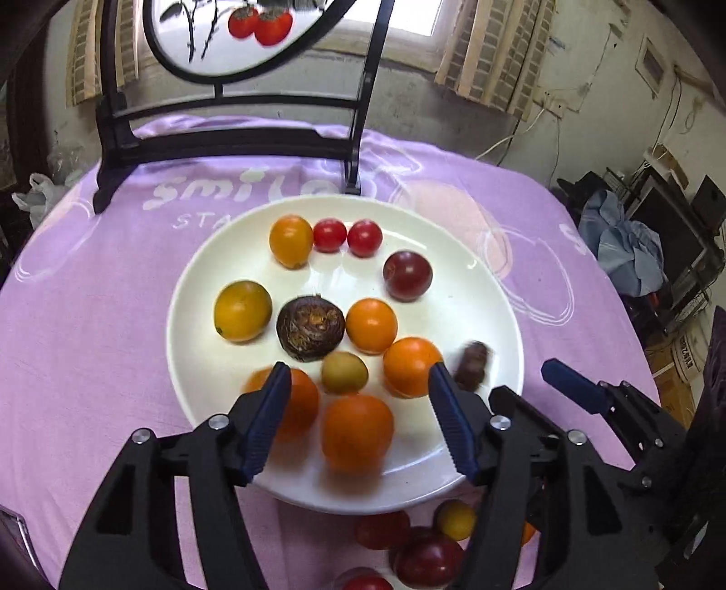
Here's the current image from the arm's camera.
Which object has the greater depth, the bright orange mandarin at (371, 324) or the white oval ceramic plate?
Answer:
the white oval ceramic plate
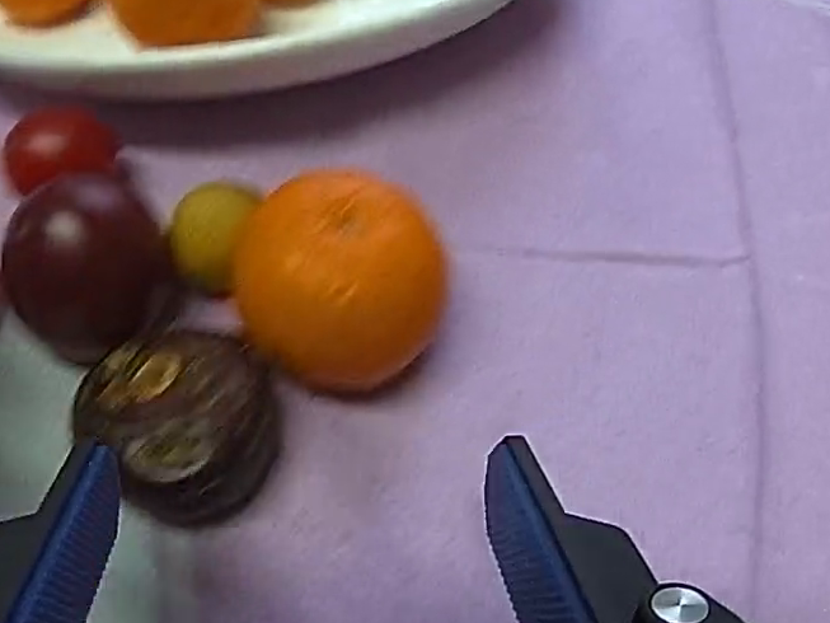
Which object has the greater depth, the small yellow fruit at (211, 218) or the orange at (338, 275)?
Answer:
the small yellow fruit
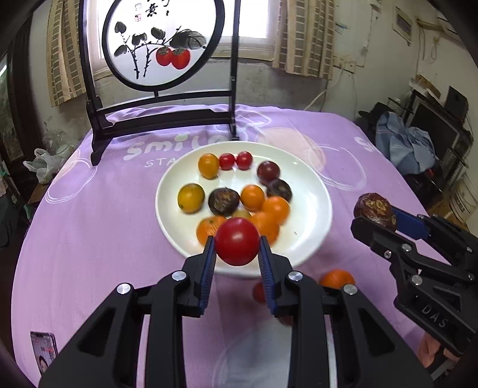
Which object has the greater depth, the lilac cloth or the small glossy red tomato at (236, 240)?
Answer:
the lilac cloth
